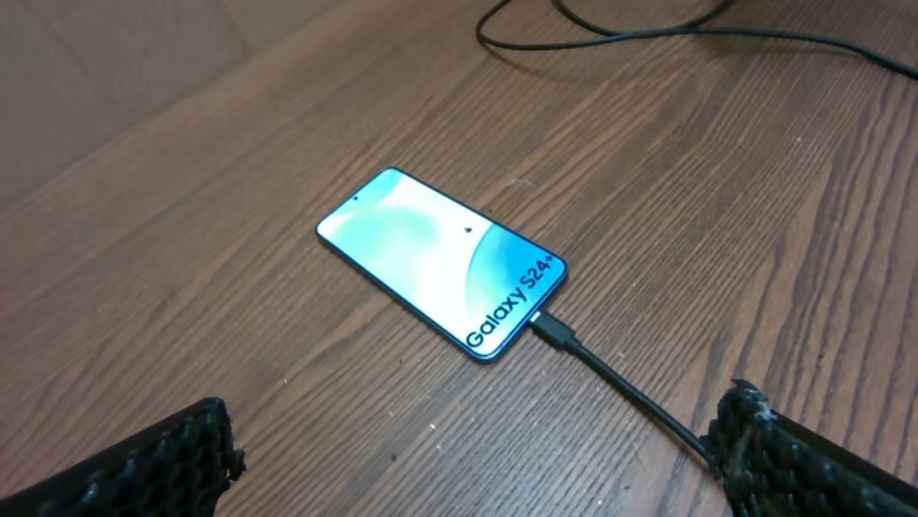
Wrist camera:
Q: How far does the phone lie from the point of view of this shot?
A: 26.2 cm
Q: Sideways, where's the phone compared to the fingertips?
A: right 0.8 cm
